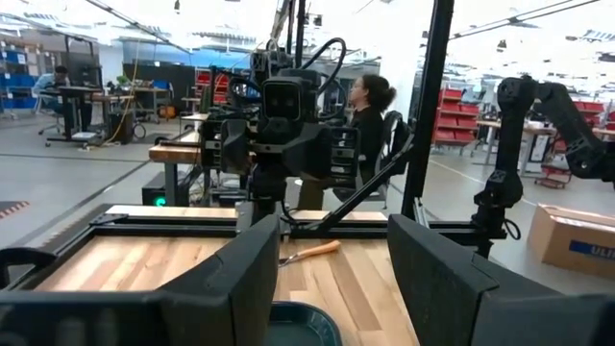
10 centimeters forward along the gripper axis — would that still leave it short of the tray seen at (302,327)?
yep

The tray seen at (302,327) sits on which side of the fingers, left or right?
I'd say left.

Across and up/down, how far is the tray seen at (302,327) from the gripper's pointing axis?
Go 2.2 centimeters to the left and 31.0 centimeters down.

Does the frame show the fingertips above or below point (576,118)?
In the frame, the fingertips are below point (576,118).

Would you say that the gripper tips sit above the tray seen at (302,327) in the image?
Yep.

